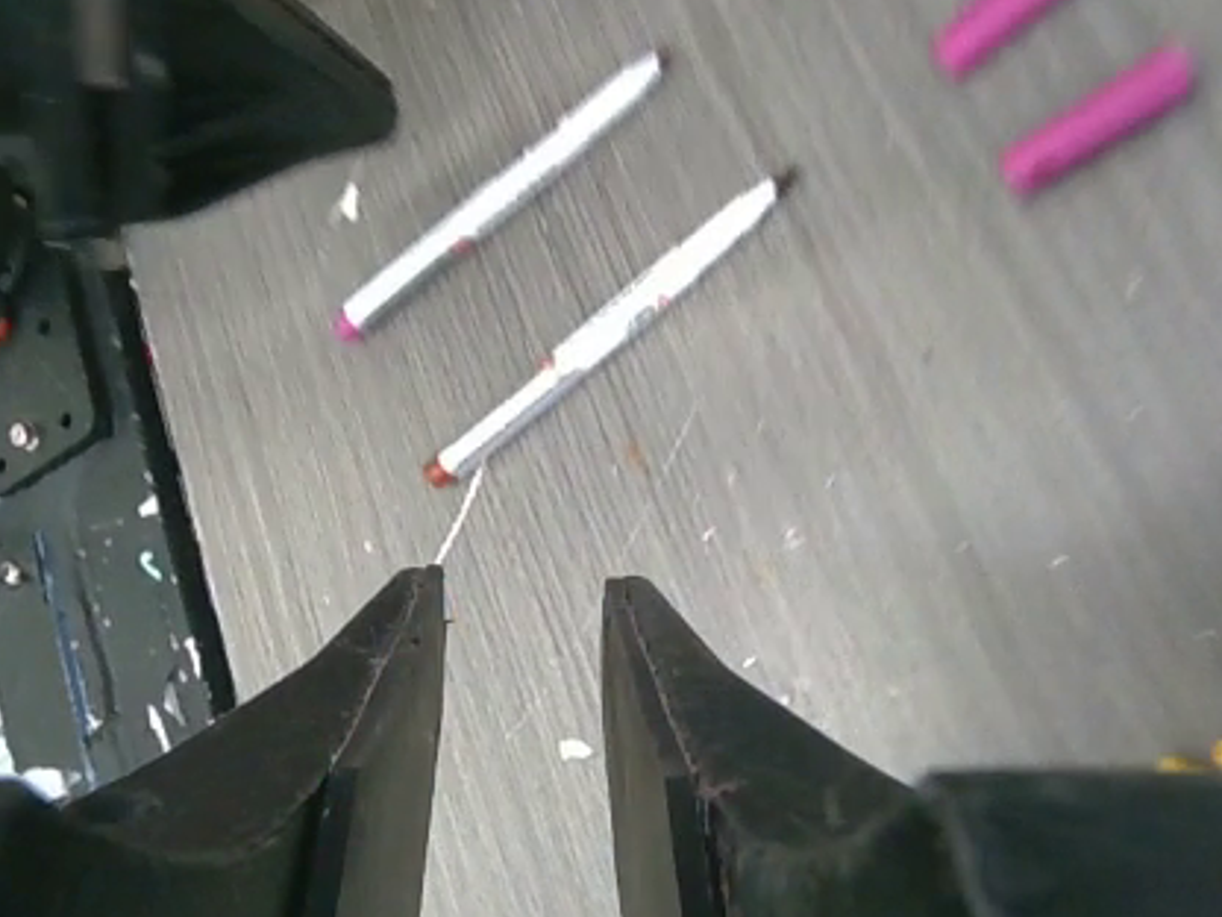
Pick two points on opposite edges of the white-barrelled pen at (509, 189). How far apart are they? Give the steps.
Real span ≈ 13.2 cm
Edge pixels: (339, 332), (666, 59)
Apparent span = √((666 − 339)² + (332 − 59)²) = 426 px
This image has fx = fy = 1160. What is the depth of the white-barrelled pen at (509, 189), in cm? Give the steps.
Depth = focal length × real span / apparent span = 1160 × 13.2 / 426 = 35.9 cm
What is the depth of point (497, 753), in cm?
33.3
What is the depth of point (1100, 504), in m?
0.261
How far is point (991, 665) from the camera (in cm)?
26.9
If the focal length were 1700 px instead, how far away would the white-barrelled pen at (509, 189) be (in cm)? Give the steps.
Depth = focal length × real span / apparent span = 1700 × 13.2 / 426 = 52.7 cm
